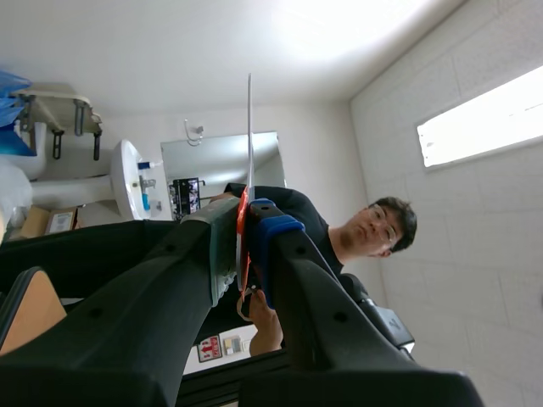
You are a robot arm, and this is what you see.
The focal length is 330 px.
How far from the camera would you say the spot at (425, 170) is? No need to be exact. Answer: 204 centimetres
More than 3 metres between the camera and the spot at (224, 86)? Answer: no
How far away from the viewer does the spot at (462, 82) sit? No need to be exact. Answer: 167 centimetres
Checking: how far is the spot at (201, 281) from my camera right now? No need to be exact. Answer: 9 centimetres
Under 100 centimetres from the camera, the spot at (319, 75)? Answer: no
